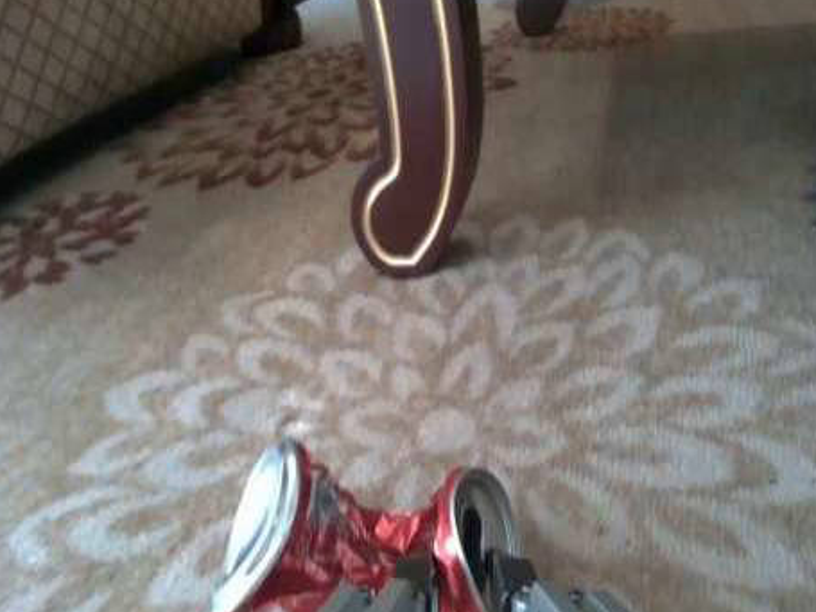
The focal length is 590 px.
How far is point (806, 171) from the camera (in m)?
0.486
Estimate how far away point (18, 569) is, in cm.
27.5
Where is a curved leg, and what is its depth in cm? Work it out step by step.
Location: (415, 117)
Opposite edges: (378, 112), (483, 109)
Span in the image = sqrt((483 - 378)^2 + (112 - 109)^2) = 105 px
Real span ≈ 7.2 cm
Depth = focal length * real span / span in the image = 590 * 7.2 / 105 = 40.5 cm
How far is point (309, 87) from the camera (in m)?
0.873
